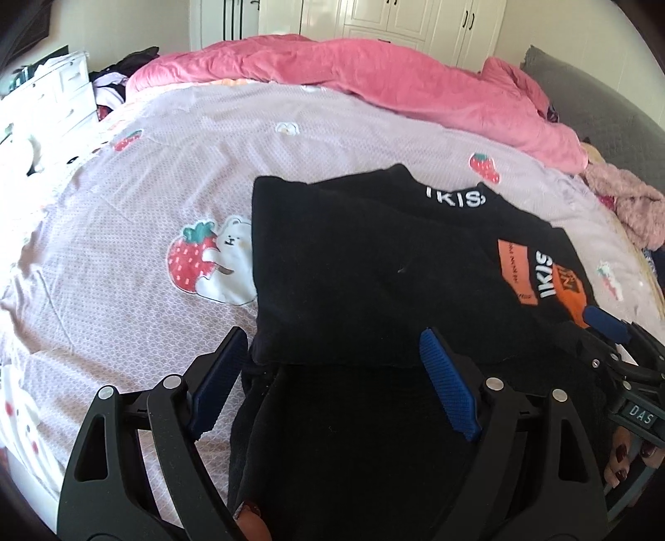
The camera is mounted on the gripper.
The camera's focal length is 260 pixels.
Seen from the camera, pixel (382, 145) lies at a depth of 0.32 m.
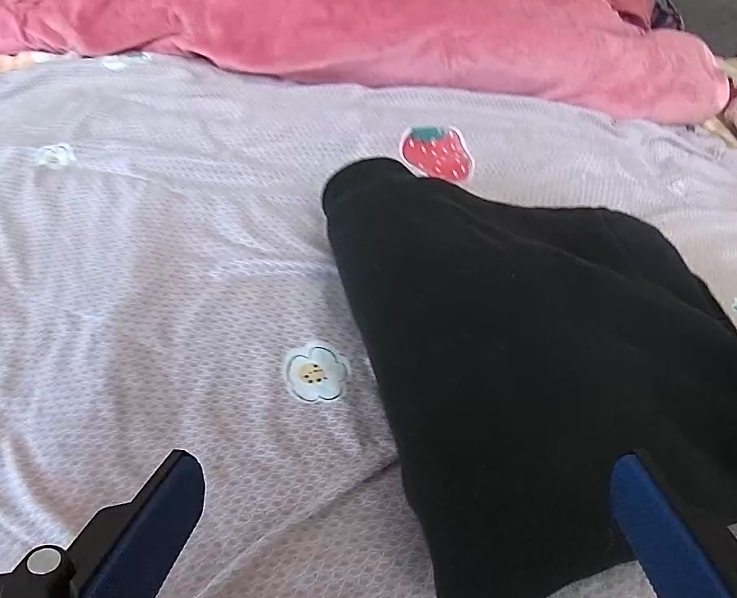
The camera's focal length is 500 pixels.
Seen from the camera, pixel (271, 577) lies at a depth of 0.16 m.
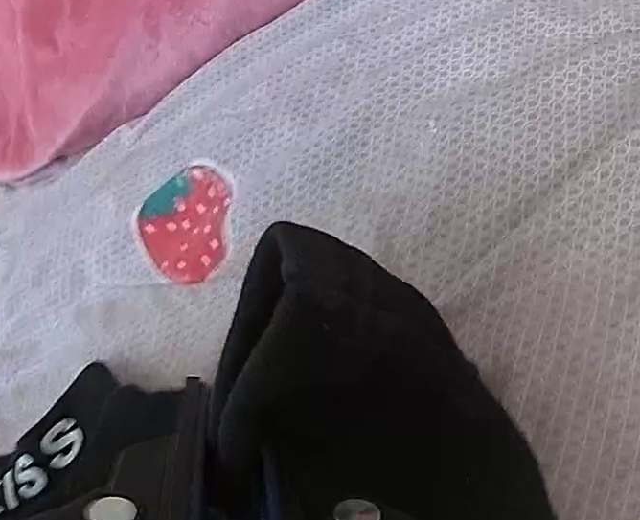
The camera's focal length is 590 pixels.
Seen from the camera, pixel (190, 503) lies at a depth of 0.08 m.
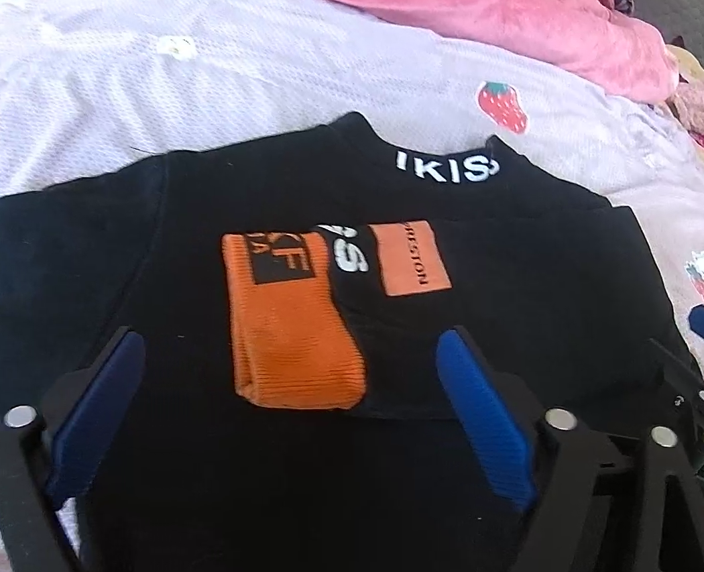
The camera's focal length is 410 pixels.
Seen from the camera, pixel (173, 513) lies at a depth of 0.12 m.
